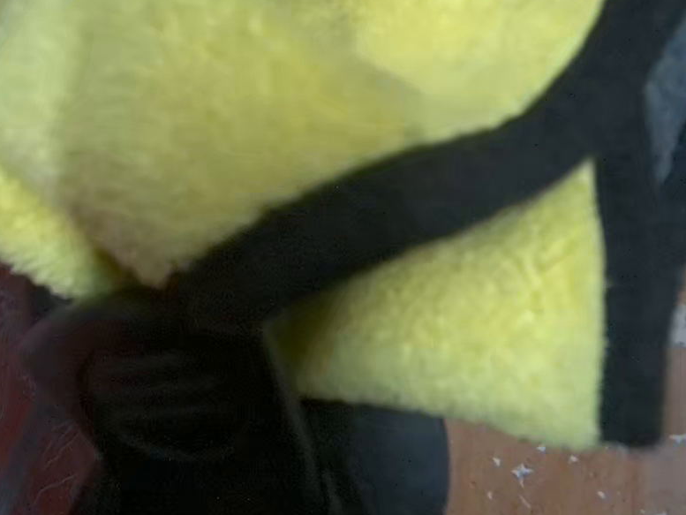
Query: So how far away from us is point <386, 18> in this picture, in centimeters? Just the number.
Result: 7.4
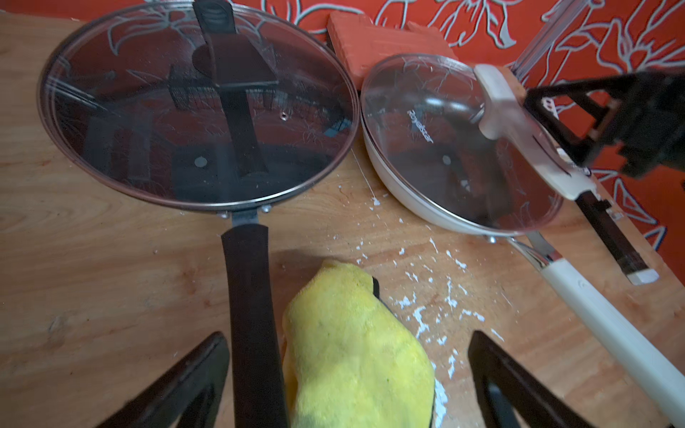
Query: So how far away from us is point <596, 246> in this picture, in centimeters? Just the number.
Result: 42.8
